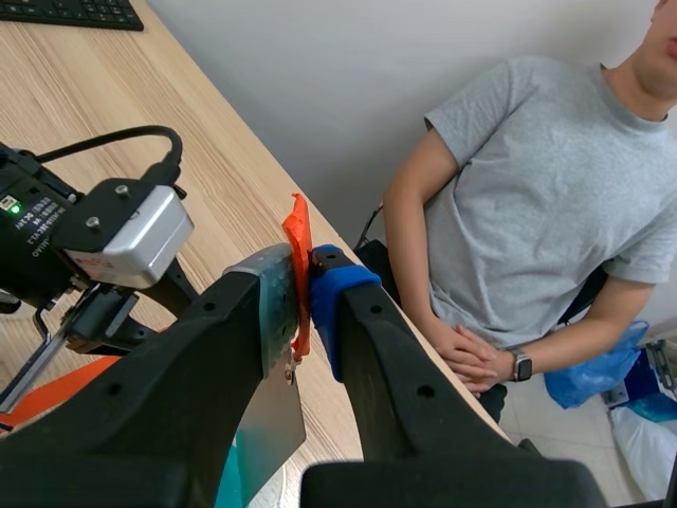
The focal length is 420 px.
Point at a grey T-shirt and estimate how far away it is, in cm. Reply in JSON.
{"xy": [563, 189], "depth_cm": 73.2}
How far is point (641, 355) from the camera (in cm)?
187.8
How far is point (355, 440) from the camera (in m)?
0.432
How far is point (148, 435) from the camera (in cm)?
6.2
